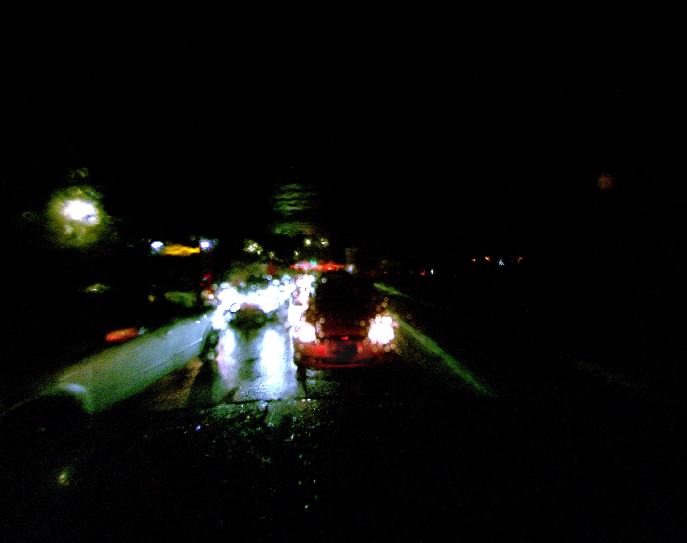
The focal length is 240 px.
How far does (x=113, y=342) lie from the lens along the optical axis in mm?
2780

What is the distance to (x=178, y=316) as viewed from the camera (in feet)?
13.5

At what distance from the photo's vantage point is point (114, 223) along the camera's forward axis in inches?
500

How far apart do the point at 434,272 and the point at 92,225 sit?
58.2 m

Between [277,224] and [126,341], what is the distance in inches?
621

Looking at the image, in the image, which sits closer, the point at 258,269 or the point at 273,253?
the point at 258,269

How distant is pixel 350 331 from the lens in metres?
3.71

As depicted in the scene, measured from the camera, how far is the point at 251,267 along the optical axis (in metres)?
8.16

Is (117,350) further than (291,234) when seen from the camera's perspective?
No

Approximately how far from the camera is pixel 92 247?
11526mm

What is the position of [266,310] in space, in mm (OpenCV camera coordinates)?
(-2695, 1250, 8260)

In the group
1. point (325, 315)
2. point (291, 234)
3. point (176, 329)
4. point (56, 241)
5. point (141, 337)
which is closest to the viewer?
point (141, 337)

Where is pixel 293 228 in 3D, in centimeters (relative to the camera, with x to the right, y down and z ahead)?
(-397, -356, 1879)

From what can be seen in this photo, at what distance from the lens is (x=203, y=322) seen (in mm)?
4148

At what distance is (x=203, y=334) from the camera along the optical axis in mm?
4110

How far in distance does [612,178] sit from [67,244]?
16.9m

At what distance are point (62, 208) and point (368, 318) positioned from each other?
1435 centimetres

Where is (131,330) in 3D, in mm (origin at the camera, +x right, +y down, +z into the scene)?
(-2446, 650, 2771)

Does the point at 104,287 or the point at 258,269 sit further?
the point at 104,287

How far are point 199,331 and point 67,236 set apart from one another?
11.9 m

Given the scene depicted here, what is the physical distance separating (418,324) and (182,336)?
17.9 feet

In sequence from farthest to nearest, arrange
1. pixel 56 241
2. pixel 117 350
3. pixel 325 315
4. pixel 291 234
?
pixel 291 234, pixel 56 241, pixel 325 315, pixel 117 350

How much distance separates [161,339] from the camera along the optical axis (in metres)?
3.17
